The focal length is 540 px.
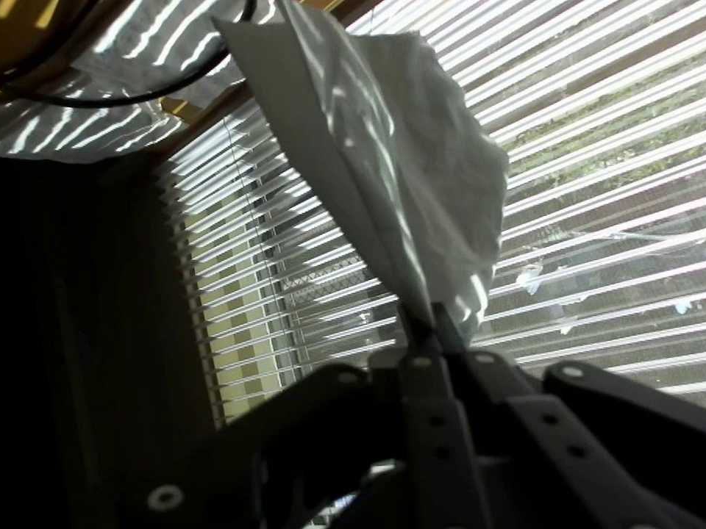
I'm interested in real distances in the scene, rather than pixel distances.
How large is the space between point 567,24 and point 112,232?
0.690 metres

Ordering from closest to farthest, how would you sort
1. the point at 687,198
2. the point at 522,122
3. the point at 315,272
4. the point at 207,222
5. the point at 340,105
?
the point at 340,105 < the point at 687,198 < the point at 522,122 < the point at 315,272 < the point at 207,222

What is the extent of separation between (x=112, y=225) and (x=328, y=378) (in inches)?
31.92

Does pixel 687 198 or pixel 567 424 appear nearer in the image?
pixel 567 424

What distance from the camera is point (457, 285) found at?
15.4 cm

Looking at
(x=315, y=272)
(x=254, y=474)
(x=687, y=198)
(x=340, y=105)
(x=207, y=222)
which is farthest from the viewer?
(x=207, y=222)

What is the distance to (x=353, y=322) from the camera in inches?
23.69

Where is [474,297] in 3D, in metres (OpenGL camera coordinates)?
(0.034, -0.010, -0.155)

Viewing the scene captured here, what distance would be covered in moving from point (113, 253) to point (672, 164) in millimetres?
751

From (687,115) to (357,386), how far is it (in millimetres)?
403

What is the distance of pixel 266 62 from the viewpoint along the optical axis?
0.508 ft

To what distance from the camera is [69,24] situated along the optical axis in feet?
1.456

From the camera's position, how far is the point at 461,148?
0.171m

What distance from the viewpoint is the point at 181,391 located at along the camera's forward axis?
775 mm

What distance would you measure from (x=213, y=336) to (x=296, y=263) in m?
0.180

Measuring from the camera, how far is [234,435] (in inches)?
3.86

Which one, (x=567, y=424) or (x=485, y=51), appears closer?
(x=567, y=424)

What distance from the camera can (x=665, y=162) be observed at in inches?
16.44

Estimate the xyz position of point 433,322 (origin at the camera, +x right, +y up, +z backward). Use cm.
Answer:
(2.1, -1.6, -14.5)

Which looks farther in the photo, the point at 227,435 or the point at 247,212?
the point at 247,212

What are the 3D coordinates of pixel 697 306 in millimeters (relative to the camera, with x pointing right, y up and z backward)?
(258, -32, -417)

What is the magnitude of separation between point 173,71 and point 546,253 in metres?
0.402

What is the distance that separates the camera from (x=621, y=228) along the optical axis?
439mm
